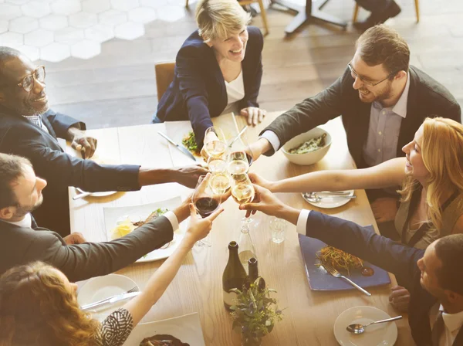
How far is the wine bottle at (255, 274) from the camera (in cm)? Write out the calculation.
Edges: (249, 259), (261, 290)
Real size across the view ≈ 12.0 cm
Apparent size = √((261 - 249)² + (290 - 259)²) = 33 px
Focal length ≈ 520 px
Depth = focal length · real size / apparent size = 520 · 12.0 / 33 = 189.1 cm
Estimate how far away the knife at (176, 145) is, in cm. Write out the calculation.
Edges: (159, 131), (196, 160)
Real size across the view ≈ 23.0 cm
Apparent size = √((196 - 159)² + (160 - 131)²) = 47 px
Depth = focal length · real size / apparent size = 520 · 23.0 / 47 = 254.5 cm
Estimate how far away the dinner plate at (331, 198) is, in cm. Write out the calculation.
Edges: (303, 198), (355, 196)
Real size across the view ≈ 22.8 cm
Apparent size = √((355 - 303)² + (198 - 196)²) = 52 px
Depth = focal length · real size / apparent size = 520 · 22.8 / 52 = 228.0 cm
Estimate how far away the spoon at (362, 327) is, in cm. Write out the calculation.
Edges: (346, 328), (400, 319)
Real size across the view ≈ 19.2 cm
Apparent size = √((400 - 346)² + (328 - 319)²) = 55 px
Depth = focal length · real size / apparent size = 520 · 19.2 / 55 = 181.5 cm
